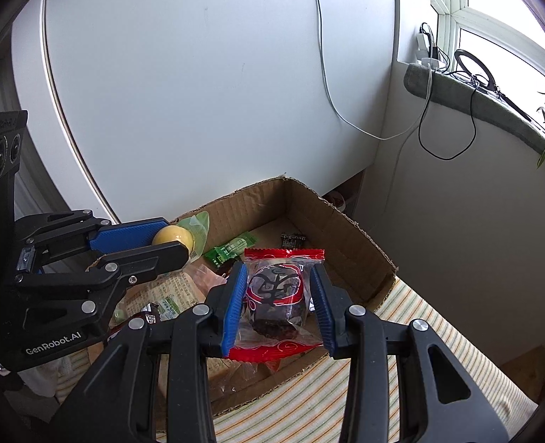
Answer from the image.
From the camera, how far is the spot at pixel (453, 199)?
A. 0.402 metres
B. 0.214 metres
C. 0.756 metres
A
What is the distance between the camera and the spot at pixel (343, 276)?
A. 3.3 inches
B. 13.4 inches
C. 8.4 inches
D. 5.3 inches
C
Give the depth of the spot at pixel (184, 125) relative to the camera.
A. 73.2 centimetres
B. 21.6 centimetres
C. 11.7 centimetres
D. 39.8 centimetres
B
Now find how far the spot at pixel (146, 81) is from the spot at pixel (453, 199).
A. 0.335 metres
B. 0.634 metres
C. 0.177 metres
B
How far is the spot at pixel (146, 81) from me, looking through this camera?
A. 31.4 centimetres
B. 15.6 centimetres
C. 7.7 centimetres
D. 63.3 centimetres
B
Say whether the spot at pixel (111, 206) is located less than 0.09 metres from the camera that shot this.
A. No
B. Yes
A
